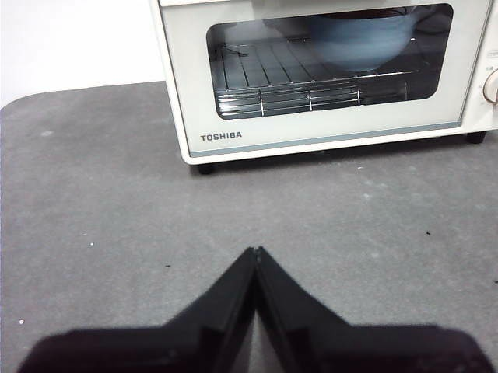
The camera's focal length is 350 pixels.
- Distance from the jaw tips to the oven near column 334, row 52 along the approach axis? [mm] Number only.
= 241
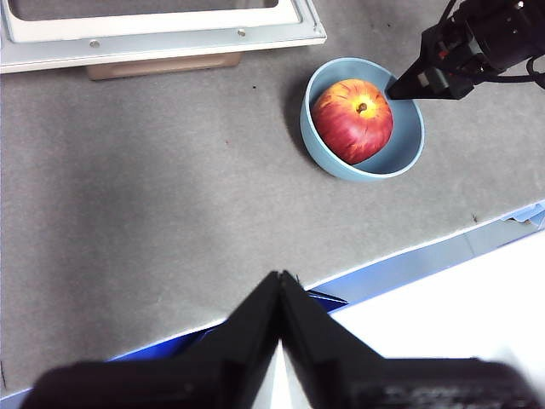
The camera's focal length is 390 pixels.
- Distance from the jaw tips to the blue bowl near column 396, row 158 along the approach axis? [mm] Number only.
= 246
